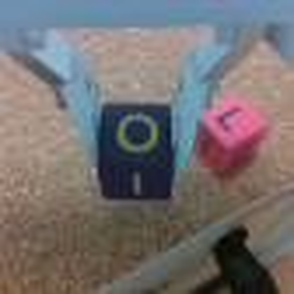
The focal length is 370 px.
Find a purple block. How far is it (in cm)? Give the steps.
Location: (138, 152)
Endpoints: (99, 150), (169, 150)
Size in the image = 169 - 99 = 70 px
Physical size ≈ 3.3 cm
Depth = focal length * physical size / size in the image = 370 * 3.3 / 70 = 17.4 cm
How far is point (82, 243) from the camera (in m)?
0.218
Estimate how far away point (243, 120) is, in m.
0.230
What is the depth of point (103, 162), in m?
0.169
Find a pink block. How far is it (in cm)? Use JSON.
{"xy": [225, 131], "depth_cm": 22.5}
